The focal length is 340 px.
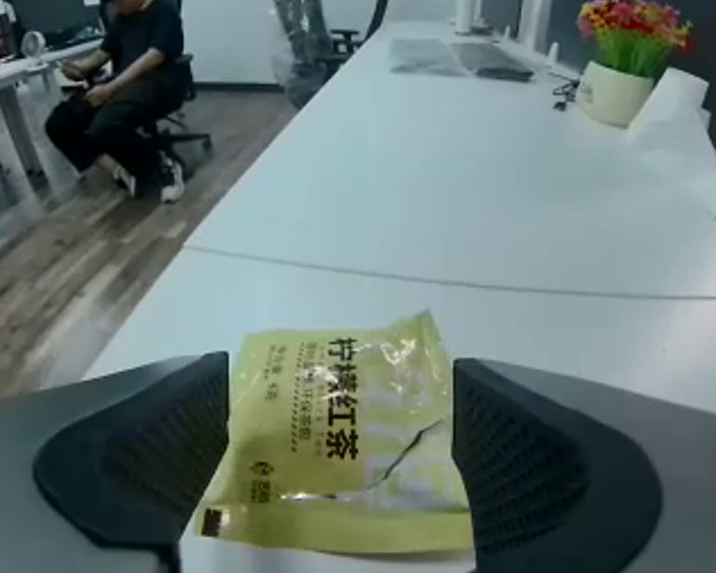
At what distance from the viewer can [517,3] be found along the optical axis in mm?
971

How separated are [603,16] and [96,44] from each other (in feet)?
7.80

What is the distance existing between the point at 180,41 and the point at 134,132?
24.15 inches

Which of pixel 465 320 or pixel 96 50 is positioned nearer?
pixel 465 320

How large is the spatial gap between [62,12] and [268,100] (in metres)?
1.78

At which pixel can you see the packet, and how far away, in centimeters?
(343, 422), 12.6 centimeters

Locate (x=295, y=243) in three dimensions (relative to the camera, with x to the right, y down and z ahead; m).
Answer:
(-0.039, -0.026, 0.212)

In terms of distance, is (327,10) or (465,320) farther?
(327,10)

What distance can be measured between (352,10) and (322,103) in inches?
102.74

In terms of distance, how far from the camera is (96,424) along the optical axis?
51mm

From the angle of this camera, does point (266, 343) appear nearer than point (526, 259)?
Yes

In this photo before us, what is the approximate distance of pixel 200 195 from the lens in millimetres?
1572

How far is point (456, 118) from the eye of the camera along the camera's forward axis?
0.38 meters

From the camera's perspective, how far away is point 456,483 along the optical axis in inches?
4.95

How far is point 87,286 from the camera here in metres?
1.11

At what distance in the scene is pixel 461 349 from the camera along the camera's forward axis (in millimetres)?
162

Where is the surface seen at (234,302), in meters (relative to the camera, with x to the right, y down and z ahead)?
(-0.065, 0.010, 0.178)

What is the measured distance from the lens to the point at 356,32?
2.15 m
